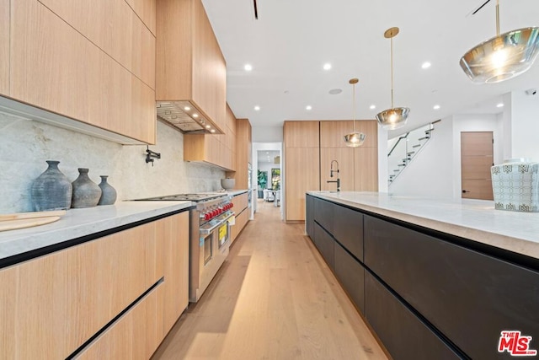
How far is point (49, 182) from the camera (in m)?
1.133
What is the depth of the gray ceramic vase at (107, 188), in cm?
154.2
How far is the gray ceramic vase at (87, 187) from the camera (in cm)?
134.2
